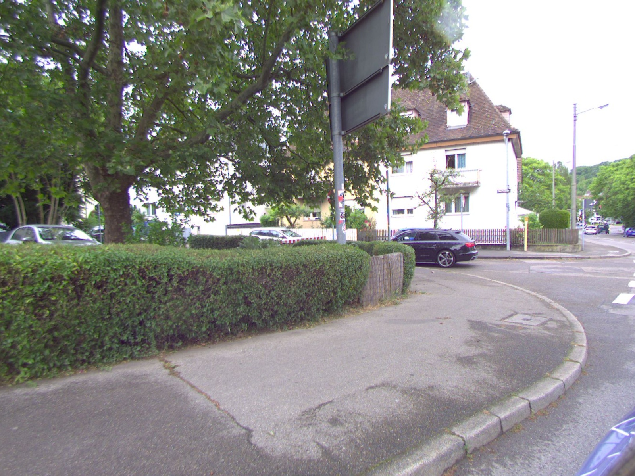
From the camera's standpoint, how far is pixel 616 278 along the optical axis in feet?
38.9

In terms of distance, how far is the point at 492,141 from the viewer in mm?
25133

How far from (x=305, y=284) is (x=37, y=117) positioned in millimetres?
5173

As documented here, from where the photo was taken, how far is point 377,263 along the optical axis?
7.09 m

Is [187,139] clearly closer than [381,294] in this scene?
No

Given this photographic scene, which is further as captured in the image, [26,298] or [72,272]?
[72,272]

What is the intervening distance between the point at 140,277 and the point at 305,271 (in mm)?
2137

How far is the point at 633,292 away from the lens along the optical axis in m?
9.25

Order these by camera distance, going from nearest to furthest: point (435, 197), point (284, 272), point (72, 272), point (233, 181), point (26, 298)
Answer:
point (26, 298), point (72, 272), point (284, 272), point (233, 181), point (435, 197)

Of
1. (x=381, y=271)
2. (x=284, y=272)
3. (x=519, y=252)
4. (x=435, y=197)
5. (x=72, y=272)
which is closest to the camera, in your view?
(x=72, y=272)

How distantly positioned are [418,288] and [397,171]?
20.3m

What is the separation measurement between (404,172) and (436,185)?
4.55 metres

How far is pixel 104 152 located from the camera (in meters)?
7.68

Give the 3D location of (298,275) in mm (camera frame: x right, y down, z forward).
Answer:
(-253, 480, 5301)

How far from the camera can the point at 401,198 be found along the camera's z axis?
2827cm

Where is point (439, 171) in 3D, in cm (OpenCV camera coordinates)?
(710, -375, 2313)

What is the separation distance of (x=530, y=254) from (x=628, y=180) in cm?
5354

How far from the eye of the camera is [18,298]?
3134 mm

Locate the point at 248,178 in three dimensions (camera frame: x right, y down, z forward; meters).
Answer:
(-1.46, -1.21, 8.28)

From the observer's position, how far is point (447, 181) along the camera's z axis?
76.9 feet

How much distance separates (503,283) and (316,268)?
22.0 feet

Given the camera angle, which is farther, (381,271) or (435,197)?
(435,197)

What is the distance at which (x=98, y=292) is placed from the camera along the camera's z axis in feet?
11.6
